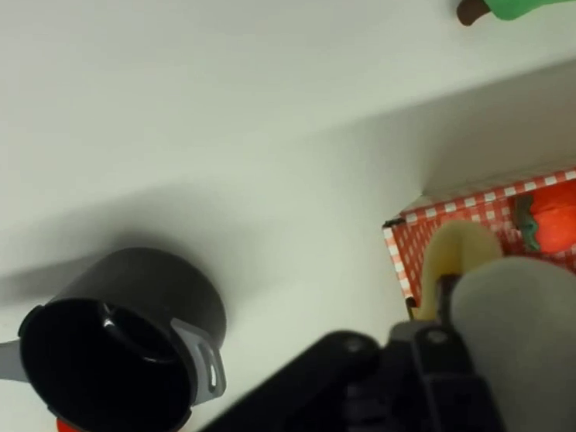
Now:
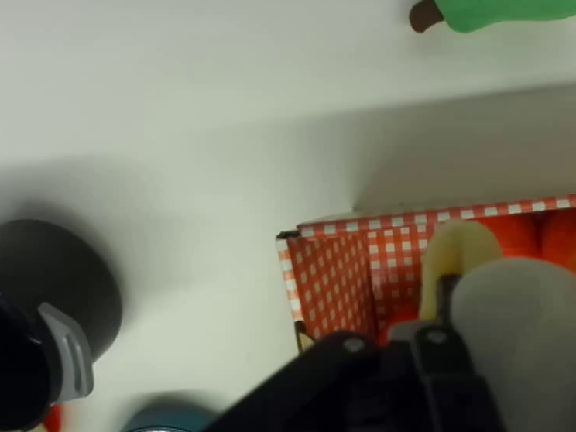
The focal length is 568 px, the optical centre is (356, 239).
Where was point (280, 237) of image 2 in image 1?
[385, 226]
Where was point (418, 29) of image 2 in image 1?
[466, 23]
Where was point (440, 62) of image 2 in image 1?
[487, 48]
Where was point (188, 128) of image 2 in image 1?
[265, 143]
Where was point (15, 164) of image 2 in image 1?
[110, 200]
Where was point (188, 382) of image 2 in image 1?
hidden
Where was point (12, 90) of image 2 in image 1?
[100, 133]
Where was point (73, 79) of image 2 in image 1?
[156, 114]
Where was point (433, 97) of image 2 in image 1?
[484, 81]
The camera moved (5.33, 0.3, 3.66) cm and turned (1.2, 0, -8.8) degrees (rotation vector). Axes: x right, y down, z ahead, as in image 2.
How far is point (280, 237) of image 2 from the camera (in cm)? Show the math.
In image 1: (385, 226)
Lens distortion: small
With the camera's turn undone = (385, 226) rotated by (-1.2, 0, 8.8) degrees = (386, 242)
Disparity in x = 386 - 280 = 106 px
Pixels from centre = 386 - 356 = 30 px
Depth = (focal length × move right - pixels from centre × move ahead) / disparity = (568 × 5.33 - 30 × 3.66) / 106 = (3027.44 - 109.8) / 106 = 2917.64 / 106 = 27.5 cm
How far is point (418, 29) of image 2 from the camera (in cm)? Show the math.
In image 1: (466, 23)
Lens distortion: small
With the camera's turn undone = (466, 23) rotated by (-1.2, 0, 8.8) degrees = (496, 56)
Disparity in x = 496 - 418 = 78 px
Pixels from centre = 496 - 356 = 140 px
Depth = (focal length × move right - pixels from centre × move ahead) / disparity = (568 × 5.33 - 140 × 3.66) / 78 = (3027.44 - 512.4) / 78 = 2515.04 / 78 = 32.2 cm
